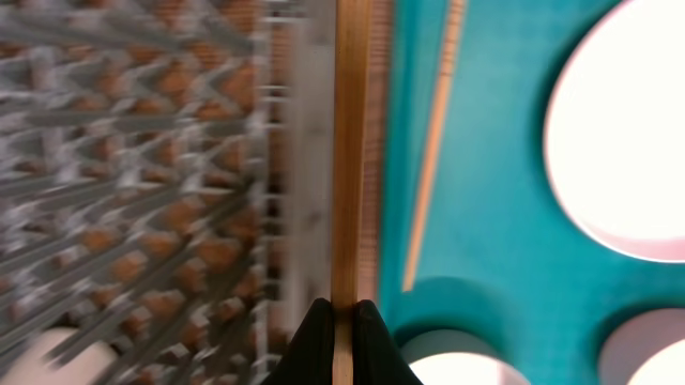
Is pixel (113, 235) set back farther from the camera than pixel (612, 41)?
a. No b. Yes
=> b
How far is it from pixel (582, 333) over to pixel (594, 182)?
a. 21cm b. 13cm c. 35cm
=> b
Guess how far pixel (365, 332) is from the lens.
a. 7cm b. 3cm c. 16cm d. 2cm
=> a
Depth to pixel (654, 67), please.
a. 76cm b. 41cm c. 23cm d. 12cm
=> c
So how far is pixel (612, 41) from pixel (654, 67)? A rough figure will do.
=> 4cm.
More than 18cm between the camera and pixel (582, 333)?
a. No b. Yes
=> b
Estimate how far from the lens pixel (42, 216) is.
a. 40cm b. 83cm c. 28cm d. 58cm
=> c
